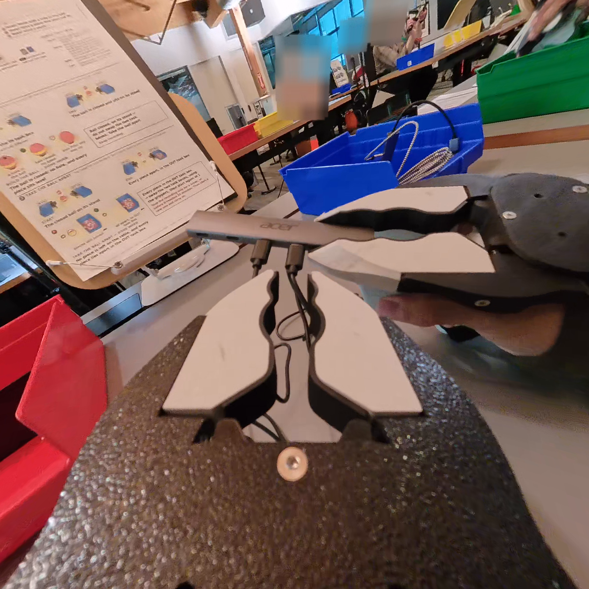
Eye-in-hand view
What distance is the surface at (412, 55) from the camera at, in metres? 2.462 metres or so.
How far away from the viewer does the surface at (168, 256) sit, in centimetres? It's roughly 205.0 centimetres from the lens.
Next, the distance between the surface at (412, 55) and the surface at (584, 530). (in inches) About 140.6 inches.
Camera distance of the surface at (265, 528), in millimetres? Its depth is about 41 millimetres.
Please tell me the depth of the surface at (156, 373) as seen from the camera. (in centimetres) I'd estimate 7.2 centimetres.
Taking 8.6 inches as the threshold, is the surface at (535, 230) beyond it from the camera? No.
